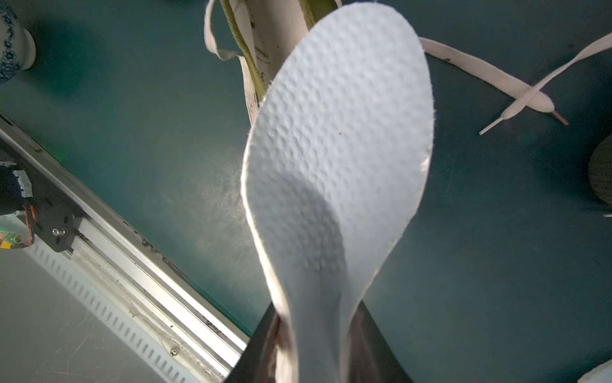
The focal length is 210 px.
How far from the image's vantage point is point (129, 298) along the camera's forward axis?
0.973 ft

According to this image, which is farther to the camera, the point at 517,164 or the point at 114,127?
the point at 114,127

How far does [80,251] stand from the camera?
0.304m

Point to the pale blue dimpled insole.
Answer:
(341, 149)

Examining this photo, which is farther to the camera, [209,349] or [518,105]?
[209,349]

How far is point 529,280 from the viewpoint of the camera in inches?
8.08

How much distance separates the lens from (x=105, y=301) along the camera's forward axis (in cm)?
30.5

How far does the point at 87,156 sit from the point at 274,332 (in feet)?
1.203

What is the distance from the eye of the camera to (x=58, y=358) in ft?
1.097

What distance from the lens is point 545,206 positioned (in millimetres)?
197

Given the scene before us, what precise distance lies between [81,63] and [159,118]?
13.1cm

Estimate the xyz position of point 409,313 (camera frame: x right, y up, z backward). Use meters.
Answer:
(0.108, -0.124, -0.229)

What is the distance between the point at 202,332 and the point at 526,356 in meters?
0.362

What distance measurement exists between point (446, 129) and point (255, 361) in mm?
227

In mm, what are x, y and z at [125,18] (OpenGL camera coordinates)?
(-219, 189, -255)

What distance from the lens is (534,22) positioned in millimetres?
184

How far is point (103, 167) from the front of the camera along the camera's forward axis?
0.938ft
